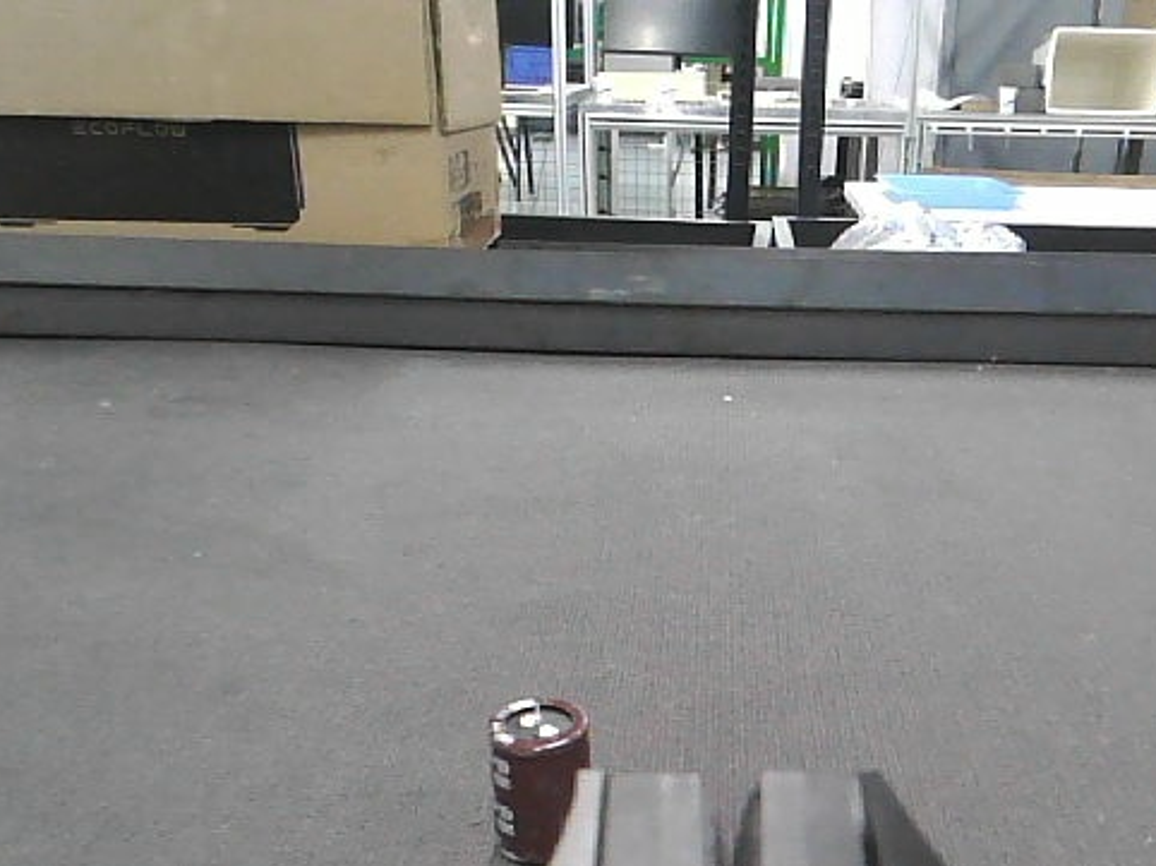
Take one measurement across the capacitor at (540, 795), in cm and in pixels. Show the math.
Actual size ≈ 5.1 cm
Endpoints: (540, 699), (540, 864)
Size in pixels = 864 - 699 = 165 px
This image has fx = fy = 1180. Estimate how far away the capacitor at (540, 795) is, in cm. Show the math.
Distance = focal length × actual size / size in pixels = 1180 × 5.1 / 165 = 36.5 cm
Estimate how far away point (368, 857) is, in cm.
36.9
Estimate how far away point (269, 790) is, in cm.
39.9
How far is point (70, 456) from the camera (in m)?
0.68
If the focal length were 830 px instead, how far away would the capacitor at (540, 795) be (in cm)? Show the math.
Distance = focal length × actual size / size in pixels = 830 × 5.1 / 165 = 25.7 cm
